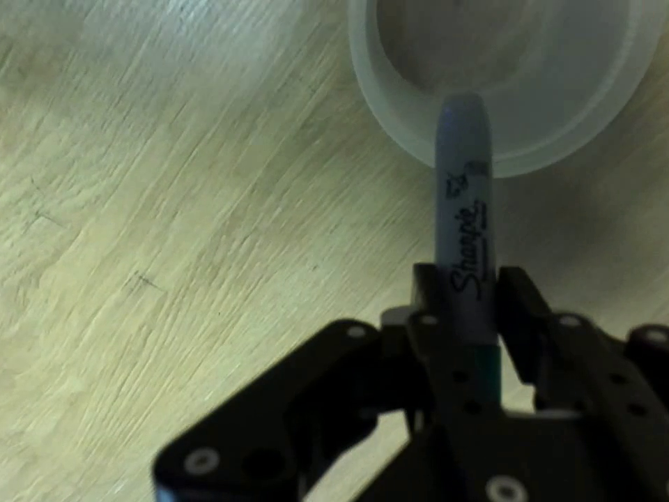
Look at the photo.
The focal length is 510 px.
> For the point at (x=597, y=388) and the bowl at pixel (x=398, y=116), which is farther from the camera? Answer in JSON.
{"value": "bowl at pixel (x=398, y=116)"}
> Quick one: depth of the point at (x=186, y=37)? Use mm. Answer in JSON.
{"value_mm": 252}
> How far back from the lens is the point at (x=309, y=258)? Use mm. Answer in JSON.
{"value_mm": 312}
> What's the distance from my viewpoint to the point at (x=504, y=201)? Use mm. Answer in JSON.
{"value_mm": 295}
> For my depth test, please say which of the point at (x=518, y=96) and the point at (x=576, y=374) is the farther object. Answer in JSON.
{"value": "point at (x=518, y=96)"}
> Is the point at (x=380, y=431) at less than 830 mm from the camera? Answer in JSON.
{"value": true}
